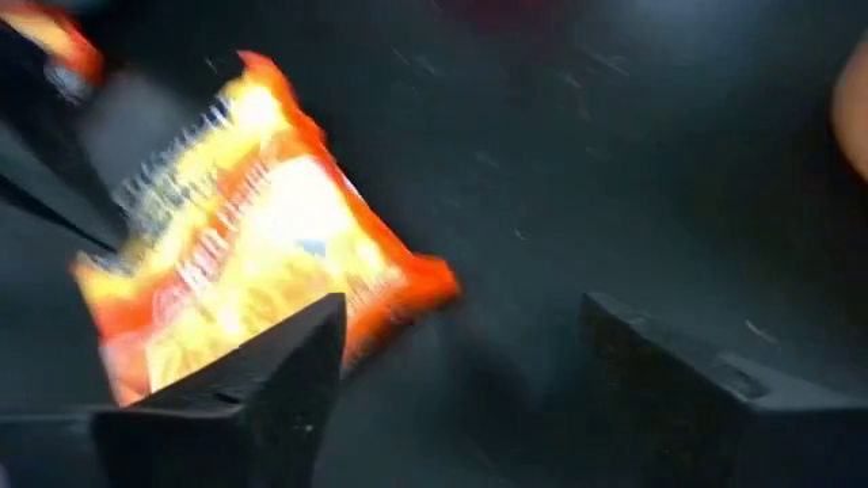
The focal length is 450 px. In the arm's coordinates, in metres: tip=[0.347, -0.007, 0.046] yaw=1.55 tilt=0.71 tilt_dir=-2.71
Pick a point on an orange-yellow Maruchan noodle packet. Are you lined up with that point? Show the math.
Orange-yellow Maruchan noodle packet: at (261, 236)
Where the gripper would land, going straight down: (513, 334)
Error right in the picture ~ -0.077 m
Error up in the picture ~ 0.031 m
Picture right, in the arm's axes = (cos(yaw), sin(yaw)) = (cos(1.55), sin(1.55)) = (0.021, 1.000)
Picture up, in the arm's axes = (-sin(yaw), cos(yaw)) = (-1.000, 0.021)
Move = error right * picture right + error up * picture up = -0.077 * (0.021, 1.000) + 0.031 * (-1.000, 0.021) = (-0.033, -0.076) m
New position = tip + move = (0.347, -0.007) + (-0.033, -0.076) = (0.314, -0.083) m
Length of the move = sqrt((-0.033)**2 + (-0.076)**2) = 0.083 m
Lined up (within 0.02 m)? 0.083 >= 0.02, so no
